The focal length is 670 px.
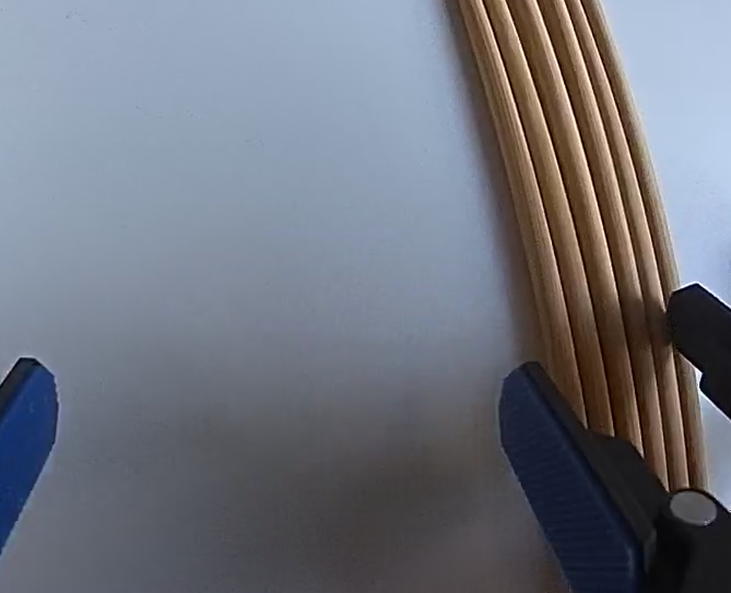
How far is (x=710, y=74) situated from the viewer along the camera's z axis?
192 mm

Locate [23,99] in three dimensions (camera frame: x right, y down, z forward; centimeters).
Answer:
(-8.5, -4.7, 14.6)

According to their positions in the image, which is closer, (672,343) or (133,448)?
(133,448)

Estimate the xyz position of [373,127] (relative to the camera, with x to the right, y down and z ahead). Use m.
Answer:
(0.002, -0.042, 0.163)

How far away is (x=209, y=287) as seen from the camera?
148 mm

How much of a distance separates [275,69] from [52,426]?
0.333 ft

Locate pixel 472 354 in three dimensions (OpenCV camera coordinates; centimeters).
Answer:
(2.5, 1.4, 15.8)

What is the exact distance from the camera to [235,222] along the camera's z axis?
0.152 m

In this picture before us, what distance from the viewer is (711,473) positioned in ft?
0.546

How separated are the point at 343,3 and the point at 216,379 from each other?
104 mm

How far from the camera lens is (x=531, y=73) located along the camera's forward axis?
0.175m

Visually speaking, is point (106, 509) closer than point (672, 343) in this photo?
Yes

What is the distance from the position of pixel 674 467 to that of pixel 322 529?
0.092 metres

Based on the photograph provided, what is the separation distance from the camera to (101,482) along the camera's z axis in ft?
0.443

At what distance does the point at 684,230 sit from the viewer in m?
0.178

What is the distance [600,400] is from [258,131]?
10.7 centimetres

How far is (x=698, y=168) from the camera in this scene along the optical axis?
183mm

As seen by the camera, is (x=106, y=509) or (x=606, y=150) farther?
(x=606, y=150)

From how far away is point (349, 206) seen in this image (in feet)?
0.518

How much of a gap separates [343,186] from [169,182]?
0.136 feet

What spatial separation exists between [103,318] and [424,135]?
90 mm
